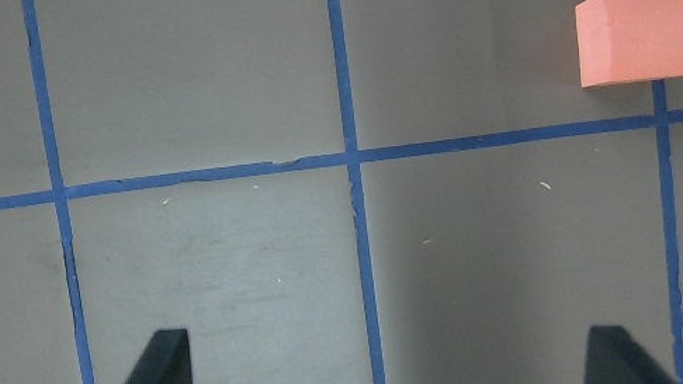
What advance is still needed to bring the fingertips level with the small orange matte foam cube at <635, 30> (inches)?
12.3in.
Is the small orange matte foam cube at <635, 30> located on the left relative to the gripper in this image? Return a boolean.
False
